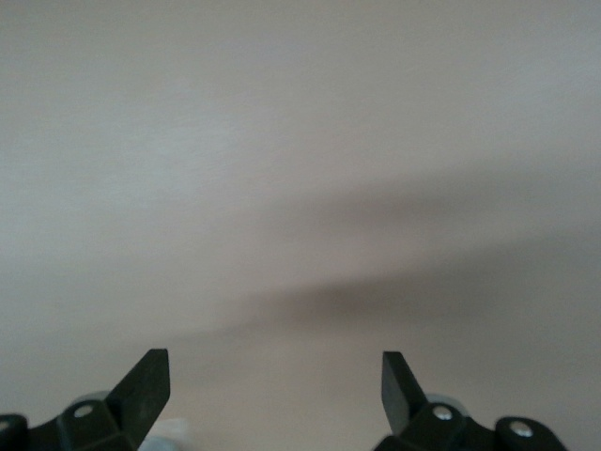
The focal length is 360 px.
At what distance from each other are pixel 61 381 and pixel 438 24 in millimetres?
381

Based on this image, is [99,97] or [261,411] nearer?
[99,97]

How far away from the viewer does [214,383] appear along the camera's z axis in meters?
0.279

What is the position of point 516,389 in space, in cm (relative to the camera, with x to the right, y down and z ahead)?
(16.1, 12.2, 27.1)

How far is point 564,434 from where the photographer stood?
0.901ft

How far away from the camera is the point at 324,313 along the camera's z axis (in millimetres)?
268

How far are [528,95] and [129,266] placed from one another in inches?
11.99

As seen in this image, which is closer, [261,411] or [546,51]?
[546,51]

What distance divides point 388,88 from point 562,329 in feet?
0.703

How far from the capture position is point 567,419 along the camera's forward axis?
27.3cm

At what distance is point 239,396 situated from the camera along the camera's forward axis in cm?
28.0

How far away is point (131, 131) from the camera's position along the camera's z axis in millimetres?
253

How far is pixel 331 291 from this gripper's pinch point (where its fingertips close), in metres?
0.107

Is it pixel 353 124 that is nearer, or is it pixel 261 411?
pixel 353 124

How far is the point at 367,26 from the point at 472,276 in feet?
0.613

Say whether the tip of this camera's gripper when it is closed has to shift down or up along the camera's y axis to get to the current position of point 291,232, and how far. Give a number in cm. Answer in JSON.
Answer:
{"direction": "up", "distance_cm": 5.6}

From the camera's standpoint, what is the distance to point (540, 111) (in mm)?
242

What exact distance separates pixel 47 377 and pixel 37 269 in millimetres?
88

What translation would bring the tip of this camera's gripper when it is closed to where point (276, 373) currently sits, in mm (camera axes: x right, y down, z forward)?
(-9, 52, 112)

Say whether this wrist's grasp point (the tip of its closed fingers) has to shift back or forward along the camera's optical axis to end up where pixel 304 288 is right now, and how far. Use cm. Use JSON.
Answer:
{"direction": "forward", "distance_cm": 10.2}

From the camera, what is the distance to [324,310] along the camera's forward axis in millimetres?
267

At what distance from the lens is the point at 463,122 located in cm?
24.5

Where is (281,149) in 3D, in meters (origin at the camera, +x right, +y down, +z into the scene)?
(-0.015, -0.053, 0.251)

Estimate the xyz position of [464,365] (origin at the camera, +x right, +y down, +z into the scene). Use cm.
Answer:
(12.1, 10.4, 27.0)

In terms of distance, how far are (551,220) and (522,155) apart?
51mm
